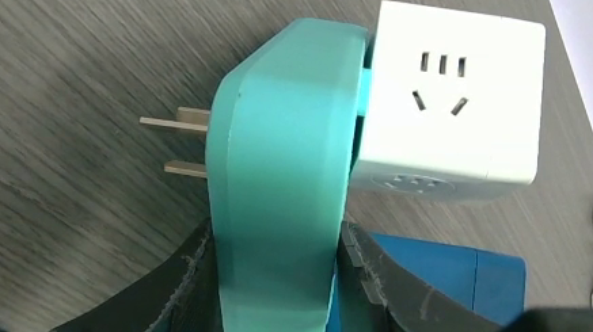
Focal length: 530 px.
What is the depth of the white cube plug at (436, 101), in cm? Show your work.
True size ≈ 5.7 cm
Edge pixels: (369, 91), (541, 117)
Size in pixels = sqrt((541 - 369)^2 + (117 - 91)^2) = 174 px
Distance from the camera = focal length * true size / size in pixels = 530 * 5.7 / 174 = 17.4 cm
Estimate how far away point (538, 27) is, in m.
0.18
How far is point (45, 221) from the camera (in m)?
0.15
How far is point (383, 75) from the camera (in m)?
0.18
